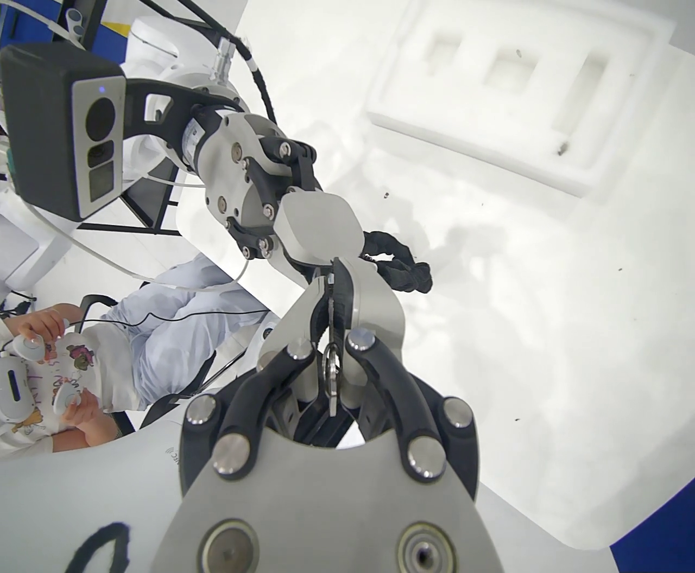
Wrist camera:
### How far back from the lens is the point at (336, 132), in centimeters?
Looks like 43.0 centimeters.

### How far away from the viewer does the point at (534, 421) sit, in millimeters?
331 millimeters from the camera.

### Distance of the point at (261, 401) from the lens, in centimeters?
The camera is 6.7 centimeters from the point at (261, 401).

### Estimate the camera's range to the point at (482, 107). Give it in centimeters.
Maybe 30.7 centimeters.

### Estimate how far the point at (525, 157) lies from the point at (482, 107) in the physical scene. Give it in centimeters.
roughly 8.3 centimeters

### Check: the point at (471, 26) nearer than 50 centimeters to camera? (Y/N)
Y

